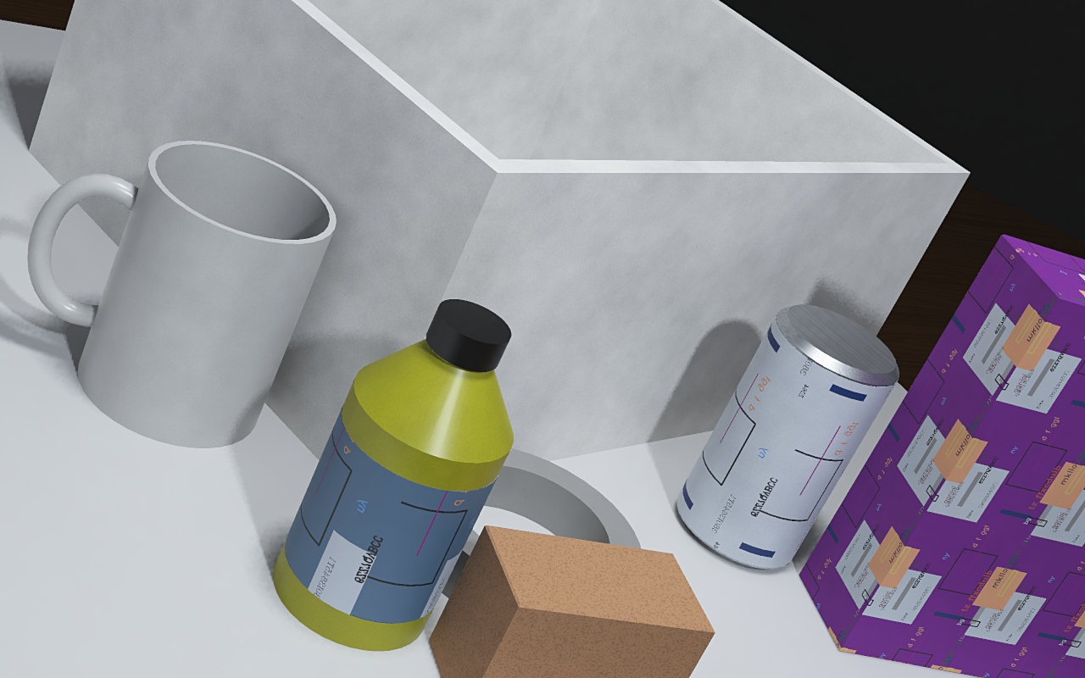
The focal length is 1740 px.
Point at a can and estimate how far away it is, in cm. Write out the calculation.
Position in the image: (786, 436)
Endpoints: (720, 557), (851, 320)
Size in pixels = √((851 − 720)² + (557 − 320)²) = 271 px
Actual size ≈ 13.3 cm
Distance = focal length × actual size ÷ size in pixels = 1740 × 13.3 ÷ 271 = 85.4 cm
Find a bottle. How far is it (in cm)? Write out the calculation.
Position in the image: (400, 485)
Endpoints: (326, 638), (483, 306)
Size in pixels = √((483 − 326)² + (638 − 306)²) = 367 px
Actual size ≈ 14.6 cm
Distance = focal length × actual size ÷ size in pixels = 1740 × 14.6 ÷ 367 = 69.2 cm
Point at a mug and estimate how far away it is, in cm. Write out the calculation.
Position in the image: (191, 289)
Endpoints: (107, 416), (217, 143)
Size in pixels = √((217 − 107)² + (416 − 143)²) = 294 px
Actual size ≈ 13.0 cm
Distance = focal length × actual size ÷ size in pixels = 1740 × 13.0 ÷ 294 = 76.9 cm
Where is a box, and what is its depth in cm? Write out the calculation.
Position in the image: (569, 612)
Endpoints: (447, 601), (698, 601)
Size in pixels = 698 − 447 = 251 px
Actual size ≈ 10.1 cm
Distance = focal length × actual size ÷ size in pixels = 1740 × 10.1 ÷ 251 = 70.0 cm
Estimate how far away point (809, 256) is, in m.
0.936
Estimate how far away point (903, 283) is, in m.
1.037
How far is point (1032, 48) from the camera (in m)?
4.078
